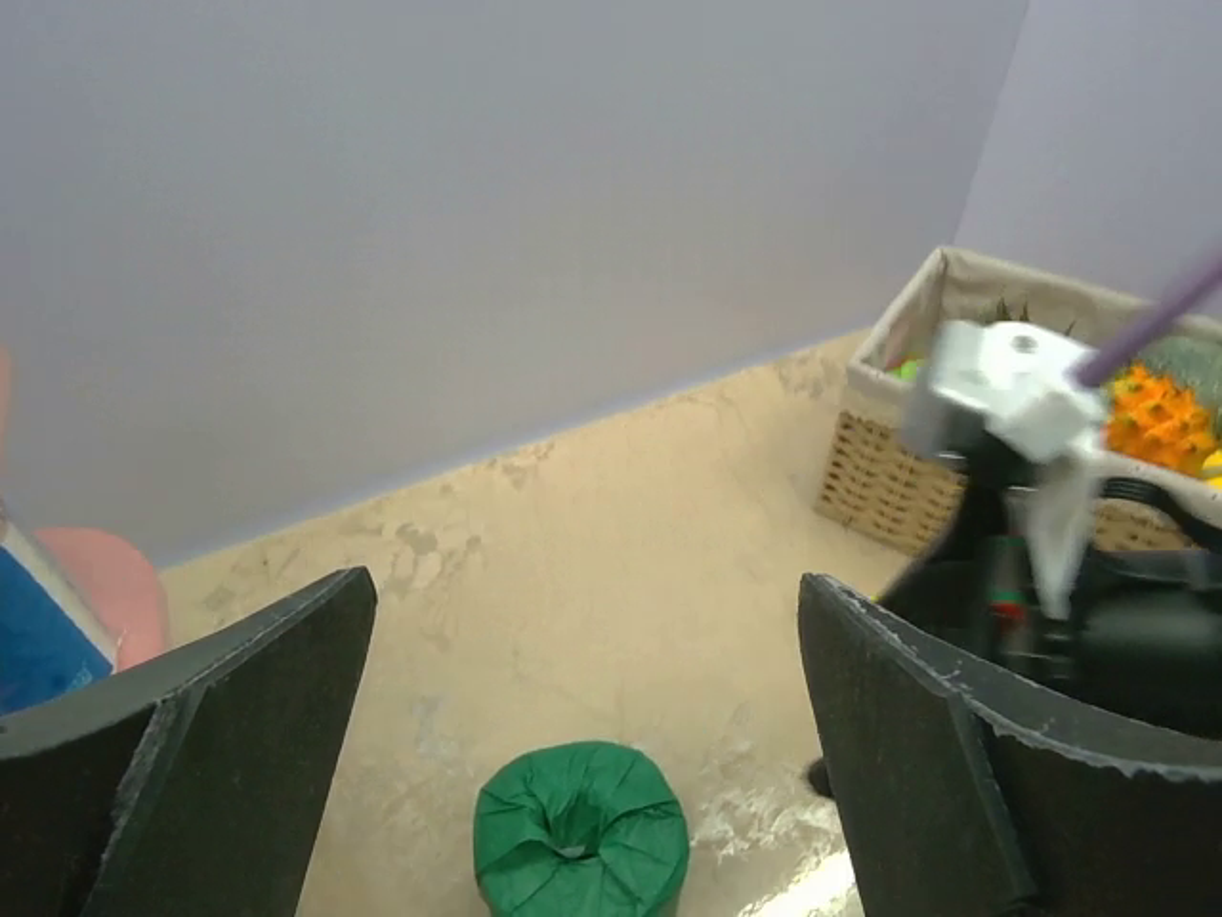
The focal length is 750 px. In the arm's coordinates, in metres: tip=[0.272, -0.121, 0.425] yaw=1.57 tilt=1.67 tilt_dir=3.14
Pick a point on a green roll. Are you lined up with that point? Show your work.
Green roll: pixel (579, 822)
Going straight down, the gripper lands: below the image
Offset right in the image ≈ -0.016 m
Offset up in the image ≈ 0.078 m
Image right, in the arm's axes = (cos(yaw), sin(yaw)) = (cos(1.57), sin(1.57)) = (0.001, 1.000)
Image up, in the arm's axes = (-sin(yaw), cos(yaw)) = (-1.000, 0.001)
Move = offset right * image right + offset up * image up = -0.016 * (0.001, 1.000) + 0.078 * (-1.000, 0.001) = (-0.078, -0.016) m
Target = tip + move = (0.272, -0.121) + (-0.078, -0.016) = (0.194, -0.137) m
Distance to move = sqrt((-0.078)^2 + (-0.016)^2) = 0.080 m
Lined up (within 0.02 m)? 0.080 >= 0.02, so no
